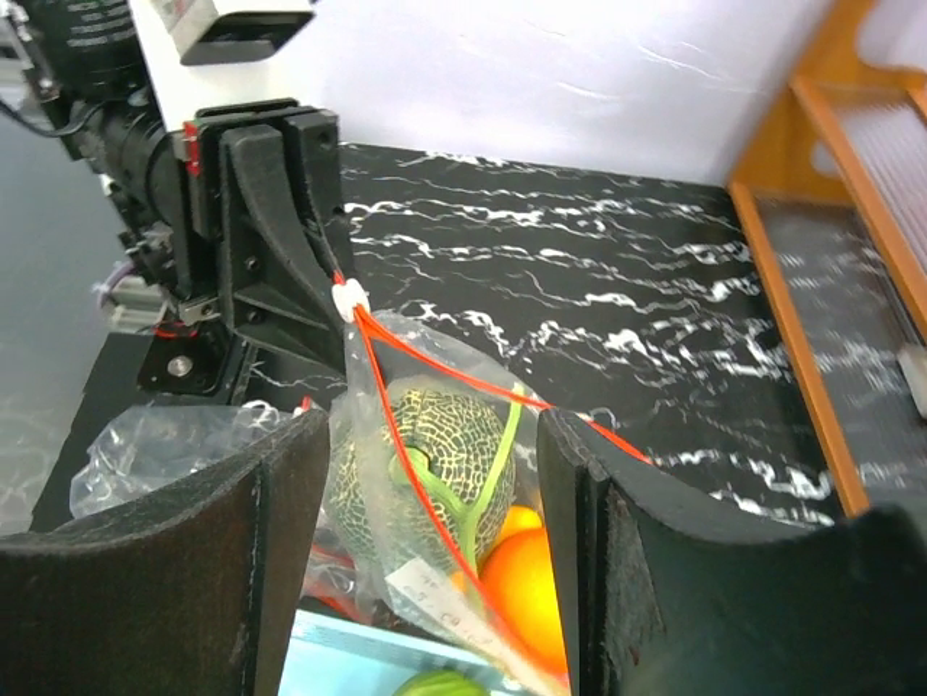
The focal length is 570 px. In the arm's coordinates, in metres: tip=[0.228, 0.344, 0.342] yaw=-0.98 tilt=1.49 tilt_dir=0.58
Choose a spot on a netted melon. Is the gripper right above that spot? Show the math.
Netted melon: pixel (452, 431)
Going straight down, the gripper lands at: (401, 625)
Gap right in the picture ≈ 0.014 m
Gap up in the picture ≈ 0.042 m
Picture right, in the arm's axes = (cos(yaw), sin(yaw)) = (cos(-0.98), sin(-0.98)) = (0.557, -0.830)
Picture up, in the arm's axes = (-sin(yaw), cos(yaw)) = (0.830, 0.557)
Move = gap right × picture right + gap up × picture up = 0.014 × (0.557, -0.830) + 0.042 × (0.830, 0.557) = (0.043, 0.012) m
Target = tip + move = (0.228, 0.344) + (0.043, 0.012) = (0.271, 0.356) m
Distance to move = √(0.043² + 0.012²) = 0.045 m
Lined up (within 0.02 m)? 0.045 ≥ 0.02, so no
